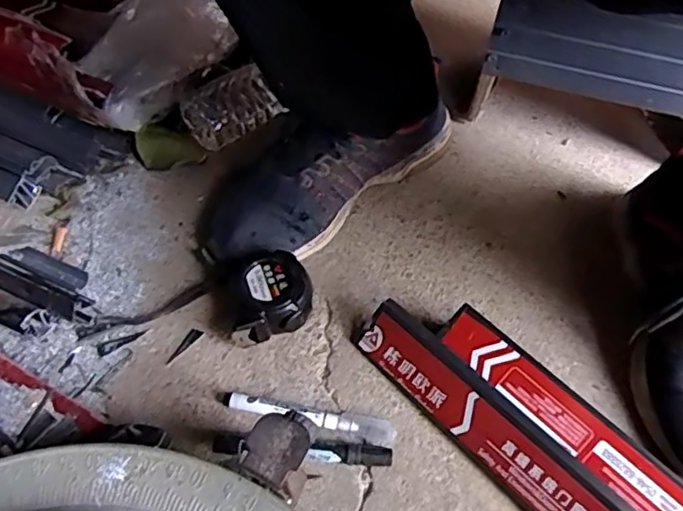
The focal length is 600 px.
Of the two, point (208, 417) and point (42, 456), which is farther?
point (208, 417)

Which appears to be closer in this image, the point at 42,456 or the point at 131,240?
the point at 42,456

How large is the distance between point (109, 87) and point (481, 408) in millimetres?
448

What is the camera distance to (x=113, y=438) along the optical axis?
1.294 ft

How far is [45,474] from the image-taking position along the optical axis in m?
0.339

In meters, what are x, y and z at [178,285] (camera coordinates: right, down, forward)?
(-0.144, 0.026, 0.530)

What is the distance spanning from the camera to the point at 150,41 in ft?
1.961

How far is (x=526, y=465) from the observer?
41.9cm

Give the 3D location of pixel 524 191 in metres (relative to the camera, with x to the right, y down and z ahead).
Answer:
(0.185, -0.065, 0.607)

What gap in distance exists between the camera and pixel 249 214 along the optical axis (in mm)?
522

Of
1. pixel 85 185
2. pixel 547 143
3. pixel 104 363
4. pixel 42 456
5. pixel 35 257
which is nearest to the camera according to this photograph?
pixel 42 456

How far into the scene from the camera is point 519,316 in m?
0.519

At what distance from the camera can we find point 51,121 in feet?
2.002

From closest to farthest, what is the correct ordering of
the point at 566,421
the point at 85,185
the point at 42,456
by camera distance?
the point at 42,456 < the point at 566,421 < the point at 85,185

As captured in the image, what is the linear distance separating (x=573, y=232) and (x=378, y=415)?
26.9cm

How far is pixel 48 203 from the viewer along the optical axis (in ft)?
1.860

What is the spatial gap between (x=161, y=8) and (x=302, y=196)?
245 mm

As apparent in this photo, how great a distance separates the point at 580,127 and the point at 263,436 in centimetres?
51.8

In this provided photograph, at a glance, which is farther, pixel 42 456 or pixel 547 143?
pixel 547 143

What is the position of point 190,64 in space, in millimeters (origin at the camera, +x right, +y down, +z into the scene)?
(-147, -186, 584)

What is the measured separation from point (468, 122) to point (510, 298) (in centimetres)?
22.5

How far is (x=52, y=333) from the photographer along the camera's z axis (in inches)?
19.31

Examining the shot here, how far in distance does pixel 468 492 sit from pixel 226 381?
0.659 feet
